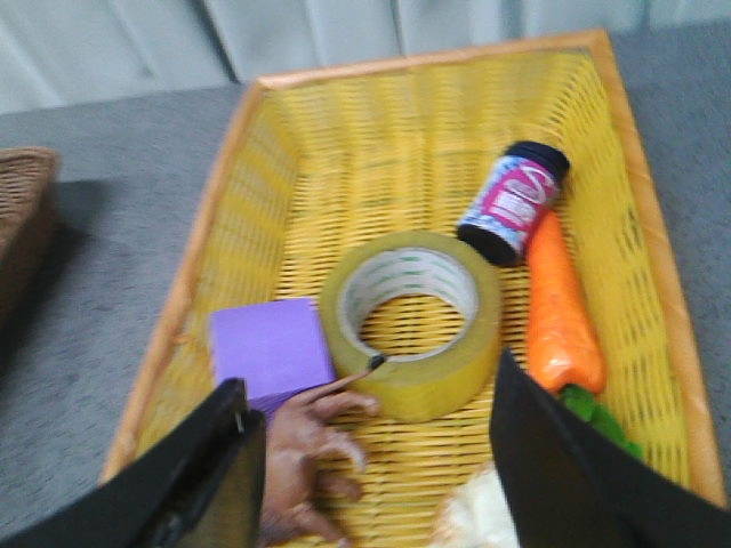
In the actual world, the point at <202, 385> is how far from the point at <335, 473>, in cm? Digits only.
10.2
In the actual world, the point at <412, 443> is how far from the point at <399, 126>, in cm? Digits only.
27.1
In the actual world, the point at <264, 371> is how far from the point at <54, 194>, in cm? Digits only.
29.9
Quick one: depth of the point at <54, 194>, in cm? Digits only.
48.6
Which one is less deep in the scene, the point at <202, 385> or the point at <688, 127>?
point at <202, 385>
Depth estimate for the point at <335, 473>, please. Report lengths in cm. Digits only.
32.2
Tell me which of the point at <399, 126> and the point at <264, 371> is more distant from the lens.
point at <399, 126>
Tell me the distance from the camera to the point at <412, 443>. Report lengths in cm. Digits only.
33.5
